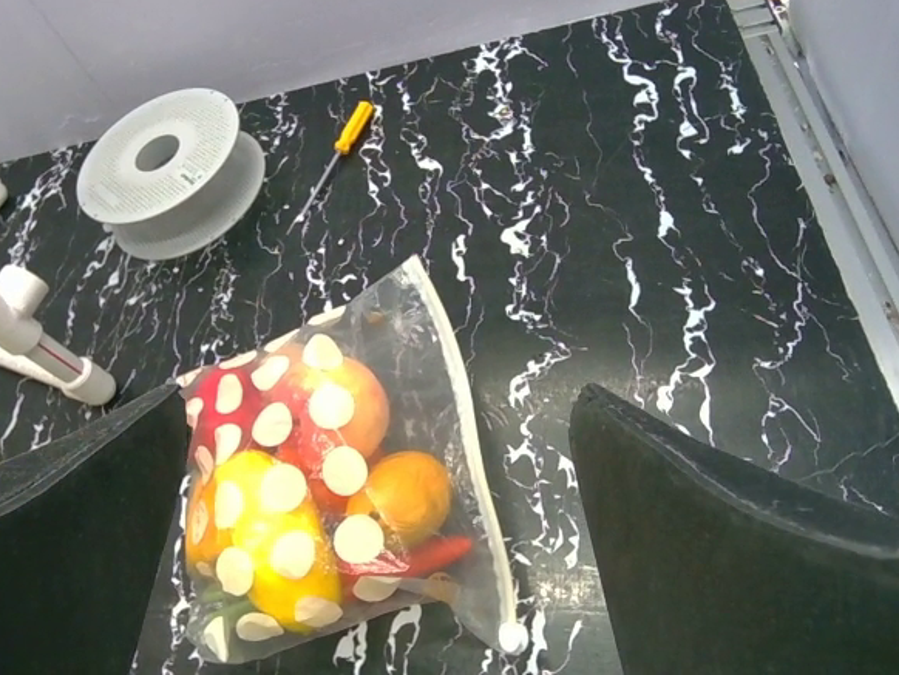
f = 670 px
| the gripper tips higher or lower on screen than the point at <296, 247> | lower |
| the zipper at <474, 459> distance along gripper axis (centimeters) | 12 |
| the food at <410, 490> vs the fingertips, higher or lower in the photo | lower |
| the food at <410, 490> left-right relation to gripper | right |
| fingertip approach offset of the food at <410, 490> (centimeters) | 10 |
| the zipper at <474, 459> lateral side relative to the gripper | right |
